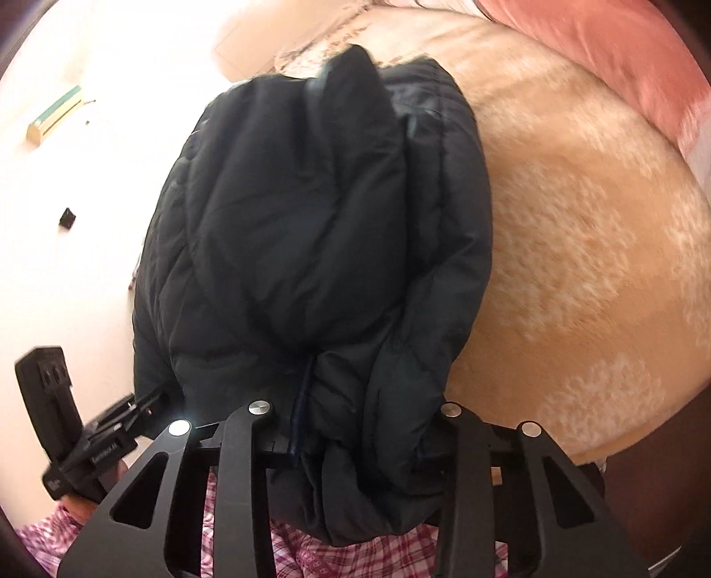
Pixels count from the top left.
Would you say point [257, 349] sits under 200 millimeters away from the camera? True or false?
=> true
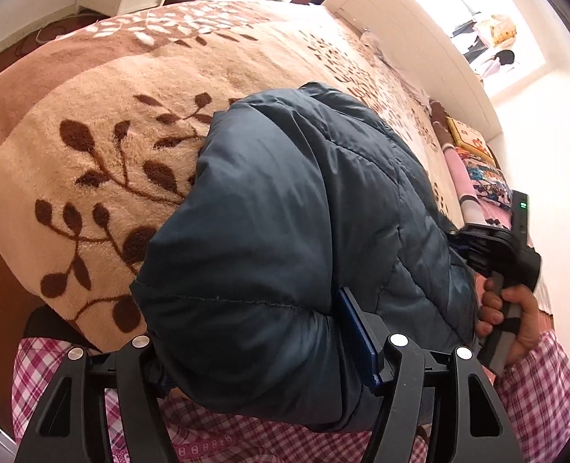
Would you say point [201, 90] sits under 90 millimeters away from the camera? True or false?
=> false
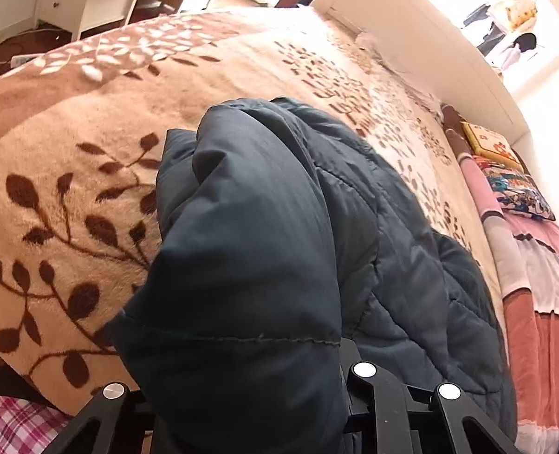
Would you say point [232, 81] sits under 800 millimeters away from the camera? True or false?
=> true
